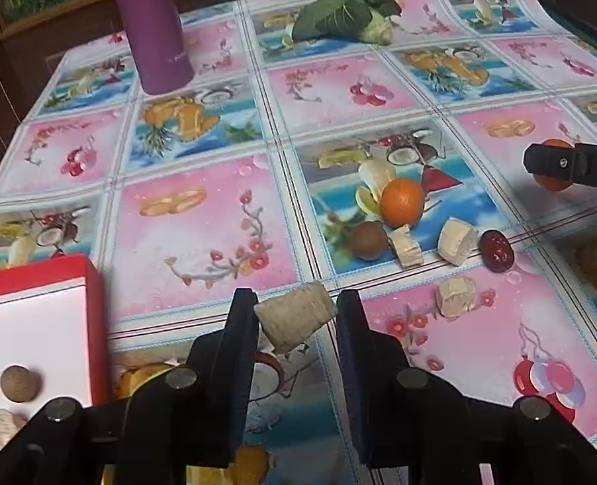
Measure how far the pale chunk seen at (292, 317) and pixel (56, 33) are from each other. Straight line: 140.1 centimetres.
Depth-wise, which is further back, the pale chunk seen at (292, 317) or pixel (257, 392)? Looks like pixel (257, 392).
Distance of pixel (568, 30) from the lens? Maybe 46.0 centimetres.
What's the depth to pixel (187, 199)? It's about 30.1 centimetres away.
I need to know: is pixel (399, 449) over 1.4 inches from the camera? Yes
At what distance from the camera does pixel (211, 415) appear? It's about 7.6 centimetres away.
